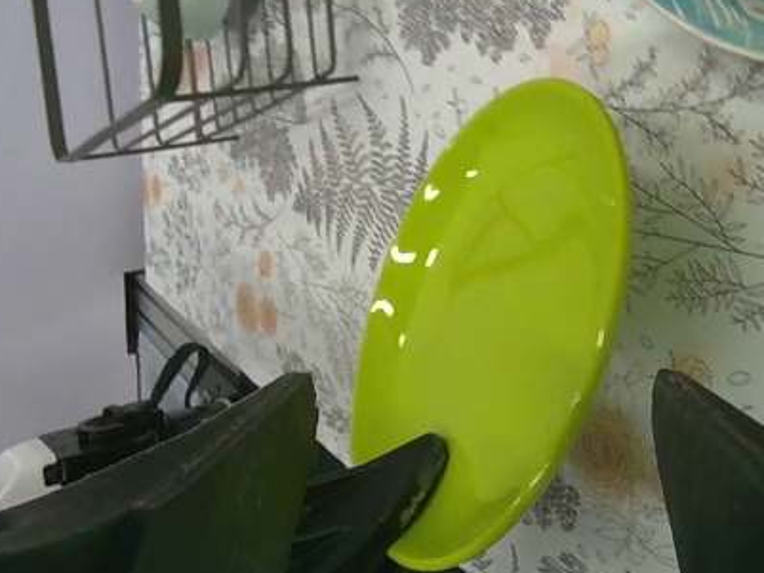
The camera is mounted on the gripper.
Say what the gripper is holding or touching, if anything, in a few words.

A green plate

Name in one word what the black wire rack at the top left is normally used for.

Drying

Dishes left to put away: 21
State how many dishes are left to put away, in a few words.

21 dishes

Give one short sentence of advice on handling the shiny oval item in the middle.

Grip it firmly but gently by the rim, as it may be slippery and could break if dropped.

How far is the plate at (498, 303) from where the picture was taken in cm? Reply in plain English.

The plate at (498, 303) appears at a camera distance of 24.7 cm.

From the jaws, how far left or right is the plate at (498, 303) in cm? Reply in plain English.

Seen from the wrist camera, the plate at (498, 303) is offset from the fingertips by 0.4 cm right.

